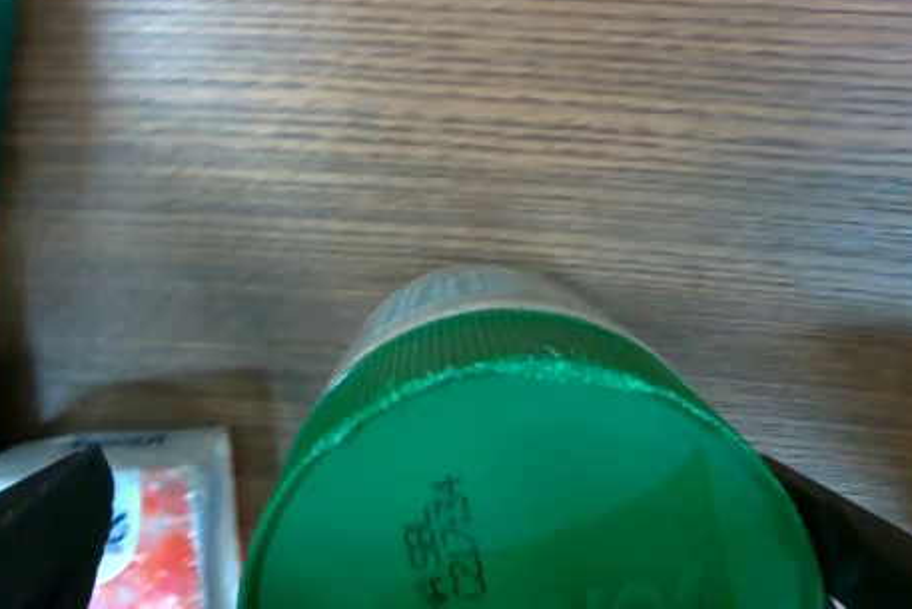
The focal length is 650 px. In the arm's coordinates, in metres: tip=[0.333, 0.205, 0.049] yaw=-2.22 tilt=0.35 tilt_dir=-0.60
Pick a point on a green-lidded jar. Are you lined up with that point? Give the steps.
Green-lidded jar: at (517, 476)
Where the gripper would land: (419, 486)
Gap right in the image ≈ 0.011 m
Gap up in the image ≈ 0.012 m
Image right, in the arm's axes = (cos(yaw), sin(yaw)) = (cos(-2.22), sin(-2.22)) = (-0.605, -0.797)
Image up, in the arm's axes = (-sin(yaw), cos(yaw)) = (0.797, -0.605)
Move = gap right · image right + gap up · image up = 0.011 · (-0.605, -0.797) + 0.012 · (0.797, -0.605) = (0.003, -0.016) m
Target = tip + move = (0.333, 0.205) + (0.003, -0.016) = (0.336, 0.189) m
Length of the move = √(0.003² + (-0.016)²) = 0.016 m
Lined up (within 0.02 m)? 0.016 < 0.02, so yes
